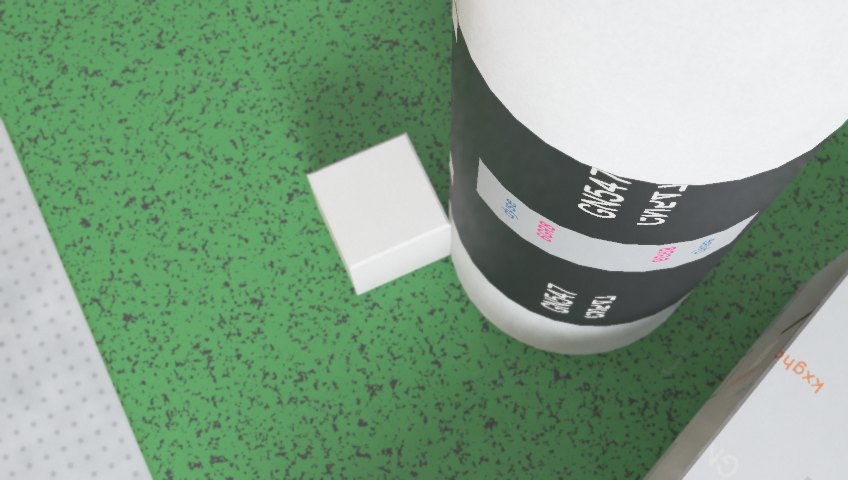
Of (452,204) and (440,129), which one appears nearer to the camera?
(452,204)

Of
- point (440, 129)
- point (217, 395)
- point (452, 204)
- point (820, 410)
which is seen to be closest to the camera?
point (820, 410)

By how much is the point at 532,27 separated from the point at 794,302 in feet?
0.611

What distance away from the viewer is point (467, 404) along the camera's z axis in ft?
1.050

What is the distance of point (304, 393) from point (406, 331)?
0.115 ft

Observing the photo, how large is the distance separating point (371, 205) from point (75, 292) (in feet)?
0.322

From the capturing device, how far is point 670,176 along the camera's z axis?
0.579ft

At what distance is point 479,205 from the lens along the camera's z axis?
0.800 feet

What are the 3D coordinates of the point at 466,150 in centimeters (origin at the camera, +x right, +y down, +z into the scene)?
(0.9, -1.9, 22.8)

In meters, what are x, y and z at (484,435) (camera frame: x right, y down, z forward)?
(0.017, 0.056, 0.317)

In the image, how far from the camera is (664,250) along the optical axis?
0.218 meters

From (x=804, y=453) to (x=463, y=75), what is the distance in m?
0.119

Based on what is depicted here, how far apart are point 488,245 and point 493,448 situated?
0.080 meters

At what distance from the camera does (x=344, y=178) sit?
308 mm

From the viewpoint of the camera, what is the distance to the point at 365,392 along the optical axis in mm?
322

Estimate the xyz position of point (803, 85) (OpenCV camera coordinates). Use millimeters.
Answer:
(50, -20, 145)

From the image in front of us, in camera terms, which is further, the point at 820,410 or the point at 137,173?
the point at 137,173

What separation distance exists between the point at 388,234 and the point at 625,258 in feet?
0.312

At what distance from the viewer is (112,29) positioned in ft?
1.169

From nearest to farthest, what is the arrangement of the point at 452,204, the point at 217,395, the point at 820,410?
1. the point at 820,410
2. the point at 452,204
3. the point at 217,395

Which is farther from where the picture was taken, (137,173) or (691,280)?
(137,173)

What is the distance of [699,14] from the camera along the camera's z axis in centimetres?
13.6

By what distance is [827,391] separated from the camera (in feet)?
0.820
